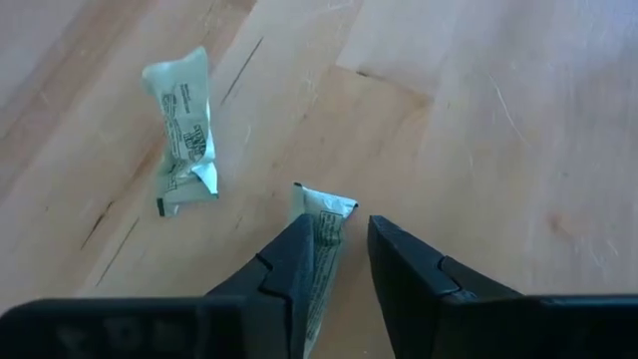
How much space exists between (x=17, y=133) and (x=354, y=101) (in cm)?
12.7

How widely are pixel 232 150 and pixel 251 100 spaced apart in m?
0.02

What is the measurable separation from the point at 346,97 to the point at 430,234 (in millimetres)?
59

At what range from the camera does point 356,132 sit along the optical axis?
0.12 meters

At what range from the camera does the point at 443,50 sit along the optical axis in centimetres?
13.3

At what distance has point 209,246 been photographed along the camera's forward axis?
0.340ft

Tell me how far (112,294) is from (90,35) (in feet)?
0.35

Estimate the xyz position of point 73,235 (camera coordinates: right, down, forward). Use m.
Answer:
(-0.082, 0.019, 0.108)

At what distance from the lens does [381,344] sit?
98 mm

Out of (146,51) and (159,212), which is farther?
(146,51)

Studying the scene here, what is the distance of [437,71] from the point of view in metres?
0.13

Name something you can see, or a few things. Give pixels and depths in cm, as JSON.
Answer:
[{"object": "packet", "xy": [321, 215], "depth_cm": 10.3}]

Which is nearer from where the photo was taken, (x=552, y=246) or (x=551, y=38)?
(x=552, y=246)

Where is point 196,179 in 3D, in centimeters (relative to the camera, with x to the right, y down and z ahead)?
(-4.0, 0.0, 10.6)

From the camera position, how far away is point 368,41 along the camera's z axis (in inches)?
5.29

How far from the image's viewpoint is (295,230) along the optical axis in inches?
3.63

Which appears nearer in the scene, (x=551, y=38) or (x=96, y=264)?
(x=96, y=264)

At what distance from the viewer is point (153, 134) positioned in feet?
0.39
